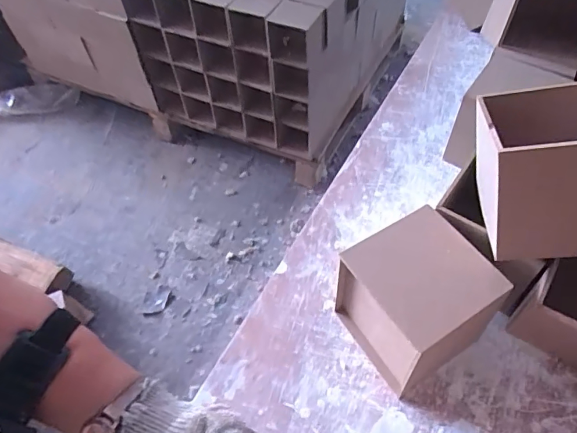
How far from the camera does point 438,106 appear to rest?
27.07 inches

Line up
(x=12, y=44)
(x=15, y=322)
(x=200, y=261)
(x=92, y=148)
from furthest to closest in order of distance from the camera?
(x=12, y=44), (x=92, y=148), (x=200, y=261), (x=15, y=322)

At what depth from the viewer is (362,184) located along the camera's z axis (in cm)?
59.4

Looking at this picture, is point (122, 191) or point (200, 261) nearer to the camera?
point (200, 261)

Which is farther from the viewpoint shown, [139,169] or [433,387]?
[139,169]

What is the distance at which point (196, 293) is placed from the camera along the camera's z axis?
1314 mm

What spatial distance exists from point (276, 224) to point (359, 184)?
34.49 inches

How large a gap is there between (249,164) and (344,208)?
3.450ft

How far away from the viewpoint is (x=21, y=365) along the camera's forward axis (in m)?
0.330

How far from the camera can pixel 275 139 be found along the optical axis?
1.450 m

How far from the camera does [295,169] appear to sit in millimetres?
1523

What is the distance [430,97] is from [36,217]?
1.338 metres

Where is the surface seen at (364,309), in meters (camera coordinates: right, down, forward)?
(0.075, 0.091, 0.443)

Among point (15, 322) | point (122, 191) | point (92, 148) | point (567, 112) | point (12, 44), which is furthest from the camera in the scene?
point (12, 44)

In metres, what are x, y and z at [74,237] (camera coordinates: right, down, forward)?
(-0.658, 0.066, 1.470)

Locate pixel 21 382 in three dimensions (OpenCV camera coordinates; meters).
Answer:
(-0.182, 0.114, 0.328)

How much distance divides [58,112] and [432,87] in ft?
5.308

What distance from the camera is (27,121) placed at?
1.852m

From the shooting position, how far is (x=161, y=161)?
1.660 metres

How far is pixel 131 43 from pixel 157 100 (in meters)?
0.207

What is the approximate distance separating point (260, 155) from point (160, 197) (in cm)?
35.9

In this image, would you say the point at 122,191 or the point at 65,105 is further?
the point at 65,105

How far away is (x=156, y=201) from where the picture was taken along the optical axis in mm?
1513
